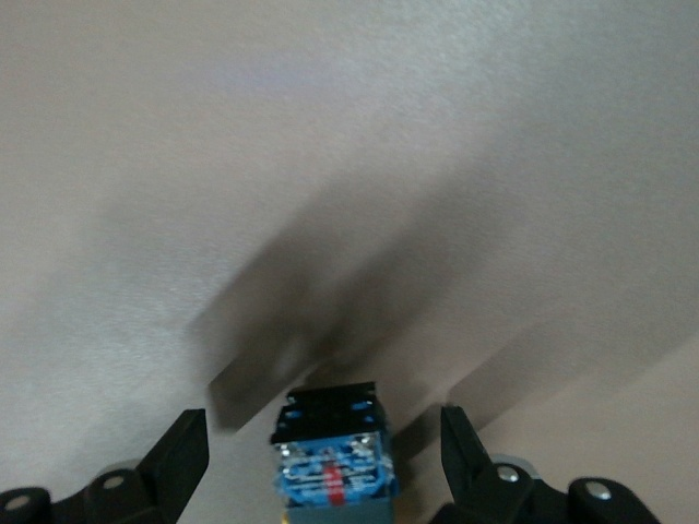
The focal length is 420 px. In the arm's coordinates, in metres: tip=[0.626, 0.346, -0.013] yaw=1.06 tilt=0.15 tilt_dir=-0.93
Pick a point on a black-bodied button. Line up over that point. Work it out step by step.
Black-bodied button: at (329, 460)
Spot straight below the gripper: (324, 417)
Offset right in the image ≈ 0.006 m
Offset up in the image ≈ 0.011 m, ignoring height (the point only appears below the landing spot because of the viewpoint)
Image right, in the arm's axes = (cos(yaw), sin(yaw)) = (cos(1.06), sin(1.06)) = (0.489, 0.872)
Image up, in the arm's axes = (-sin(yaw), cos(yaw)) = (-0.872, 0.489)
Move = offset right × image right + offset up × image up = 0.006 × (0.489, 0.872) + 0.011 × (-0.872, 0.489) = (-0.007, 0.011) m
Target = tip + move = (0.626, 0.346) + (-0.007, 0.011) = (0.619, 0.357) m
Length of the move = √((-0.007)² + 0.011²) = 0.013 m
Lined up before moving (within 0.02 m)? 0.013 < 0.02, so yes
